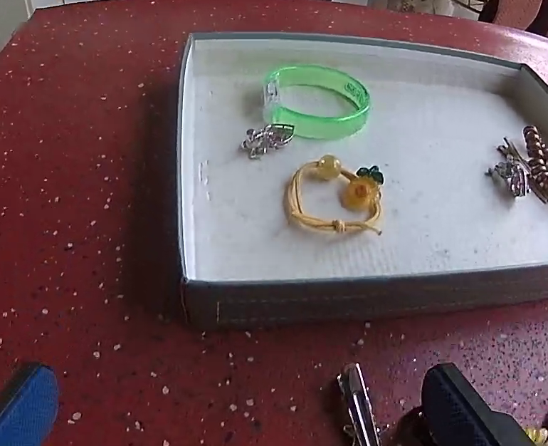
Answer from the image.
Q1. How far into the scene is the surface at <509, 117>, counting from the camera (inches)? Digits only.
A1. 12.7

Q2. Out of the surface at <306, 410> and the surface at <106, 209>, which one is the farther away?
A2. surface at <106, 209>

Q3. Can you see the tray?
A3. yes

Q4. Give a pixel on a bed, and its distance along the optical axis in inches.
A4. not found

